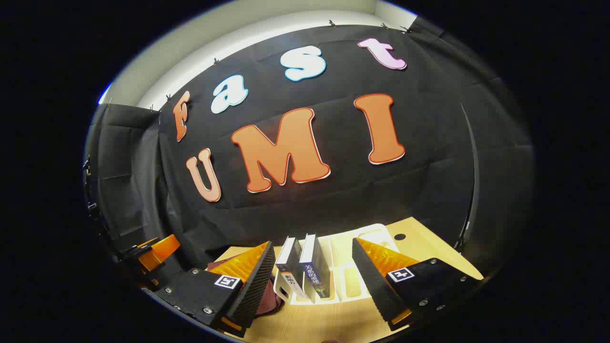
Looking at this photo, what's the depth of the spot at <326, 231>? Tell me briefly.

About 0.677 m.

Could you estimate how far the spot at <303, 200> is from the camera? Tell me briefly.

It's roughly 0.616 m from the lens.

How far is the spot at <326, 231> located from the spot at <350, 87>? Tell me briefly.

~0.721 m

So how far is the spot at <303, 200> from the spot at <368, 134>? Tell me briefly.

Around 0.390 m, point to point.

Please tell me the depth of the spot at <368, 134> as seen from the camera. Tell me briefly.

It's about 0.516 m away.

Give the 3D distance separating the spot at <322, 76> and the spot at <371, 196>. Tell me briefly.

0.596 m

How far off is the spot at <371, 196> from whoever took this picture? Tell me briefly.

Somewhere near 0.592 m.

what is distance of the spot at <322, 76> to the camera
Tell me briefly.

Roughly 0.489 m.

